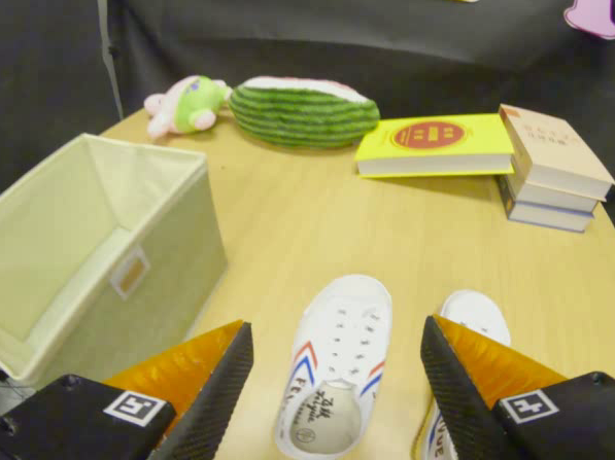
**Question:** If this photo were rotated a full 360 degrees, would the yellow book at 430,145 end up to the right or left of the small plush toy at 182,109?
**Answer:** Right

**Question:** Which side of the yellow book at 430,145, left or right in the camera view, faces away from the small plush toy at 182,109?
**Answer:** Right

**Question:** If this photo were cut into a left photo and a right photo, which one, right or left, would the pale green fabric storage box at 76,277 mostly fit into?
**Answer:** Left

